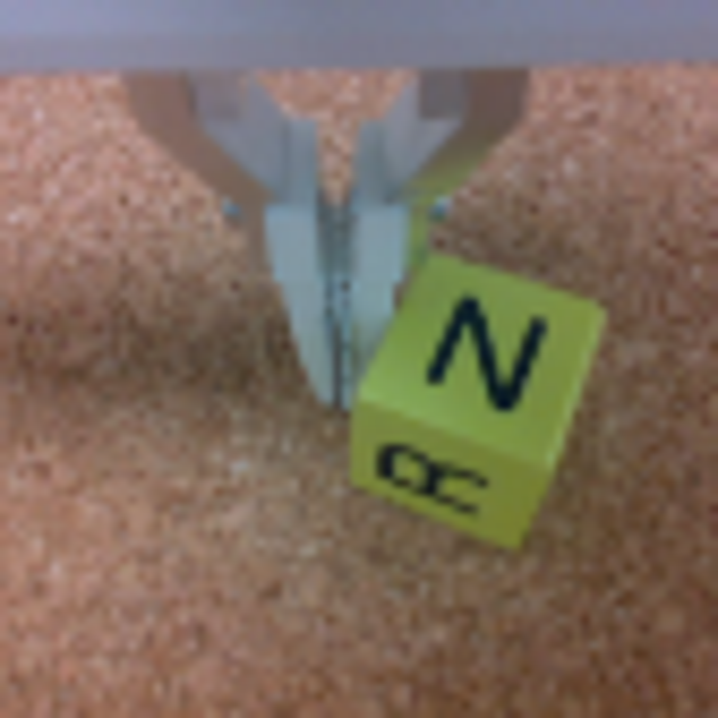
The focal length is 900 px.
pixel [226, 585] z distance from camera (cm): 16.4
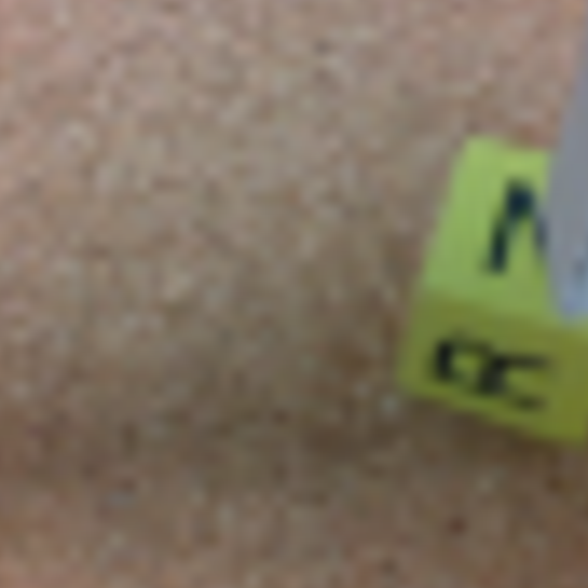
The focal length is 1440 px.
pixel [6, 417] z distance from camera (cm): 25.5
